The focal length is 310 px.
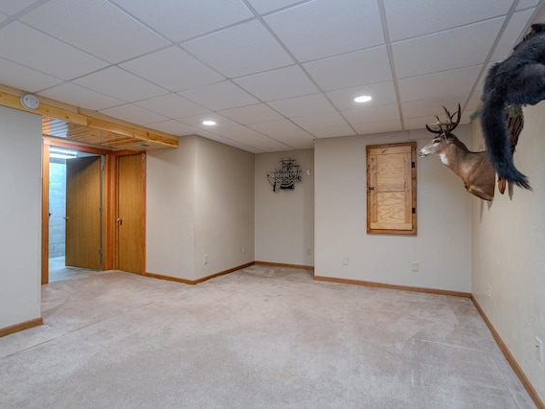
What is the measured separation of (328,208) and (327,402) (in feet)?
11.1

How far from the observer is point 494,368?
240 centimetres

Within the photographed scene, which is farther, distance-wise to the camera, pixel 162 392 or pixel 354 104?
pixel 354 104

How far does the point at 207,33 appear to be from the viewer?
6.45 feet

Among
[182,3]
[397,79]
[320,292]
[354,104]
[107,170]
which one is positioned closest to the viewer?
[182,3]

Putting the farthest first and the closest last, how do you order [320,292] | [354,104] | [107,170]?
[107,170] → [320,292] → [354,104]

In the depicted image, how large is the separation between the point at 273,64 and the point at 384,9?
90 centimetres

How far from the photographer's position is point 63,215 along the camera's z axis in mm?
7369

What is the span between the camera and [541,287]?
6.22ft

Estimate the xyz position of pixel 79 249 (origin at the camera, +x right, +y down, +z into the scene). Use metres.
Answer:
(-3.76, 0.87, 5.87)

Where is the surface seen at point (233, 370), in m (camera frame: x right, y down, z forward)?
(-0.30, 1.25, 2.32)

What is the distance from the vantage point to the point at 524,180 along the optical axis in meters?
1.35

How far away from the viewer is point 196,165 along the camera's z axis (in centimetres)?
486

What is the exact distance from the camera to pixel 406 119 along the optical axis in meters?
4.00

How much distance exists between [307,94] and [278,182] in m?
3.29

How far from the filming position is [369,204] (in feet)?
15.7

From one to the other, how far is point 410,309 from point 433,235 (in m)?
1.28

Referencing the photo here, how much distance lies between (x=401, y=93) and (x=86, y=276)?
545 cm

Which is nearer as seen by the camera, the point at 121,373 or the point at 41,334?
the point at 121,373

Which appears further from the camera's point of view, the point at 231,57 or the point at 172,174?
the point at 172,174

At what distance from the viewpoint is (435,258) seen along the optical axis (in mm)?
4435

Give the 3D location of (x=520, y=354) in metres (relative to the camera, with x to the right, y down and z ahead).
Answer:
(1.78, 1.08, 2.27)

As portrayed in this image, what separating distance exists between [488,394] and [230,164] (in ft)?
15.4
